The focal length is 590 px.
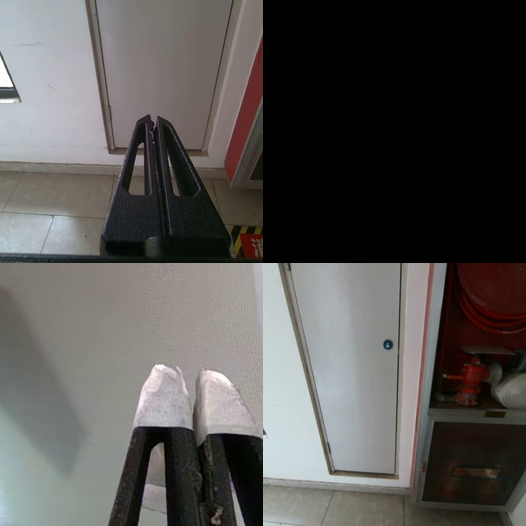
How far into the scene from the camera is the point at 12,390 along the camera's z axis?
581 millimetres

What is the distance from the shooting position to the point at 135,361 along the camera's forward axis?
43.0cm

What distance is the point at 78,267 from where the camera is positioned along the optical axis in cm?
42.9

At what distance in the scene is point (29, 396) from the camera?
0.559 meters

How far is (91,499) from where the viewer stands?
22.41 inches

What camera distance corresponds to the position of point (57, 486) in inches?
23.73

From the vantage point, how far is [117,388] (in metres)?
0.463

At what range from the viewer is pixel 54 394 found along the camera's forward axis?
530 mm

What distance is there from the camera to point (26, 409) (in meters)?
0.577
